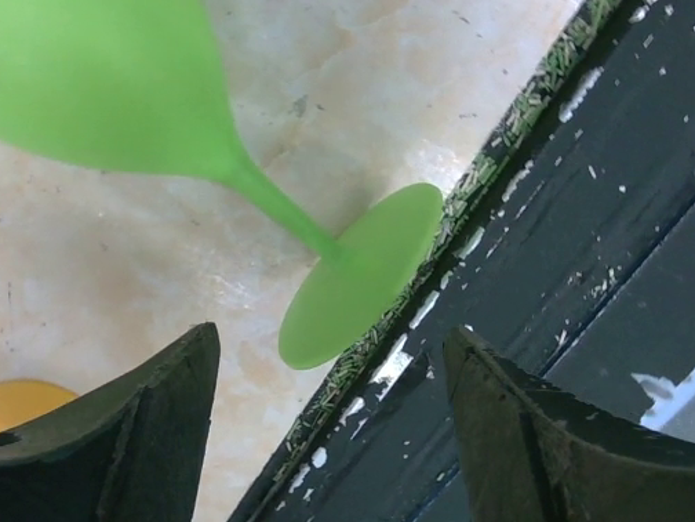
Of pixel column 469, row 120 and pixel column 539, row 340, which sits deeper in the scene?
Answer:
pixel column 539, row 340
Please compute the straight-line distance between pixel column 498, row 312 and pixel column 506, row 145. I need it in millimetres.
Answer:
68 mm
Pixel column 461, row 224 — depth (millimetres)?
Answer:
215 mm
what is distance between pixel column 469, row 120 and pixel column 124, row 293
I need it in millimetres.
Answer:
153 mm
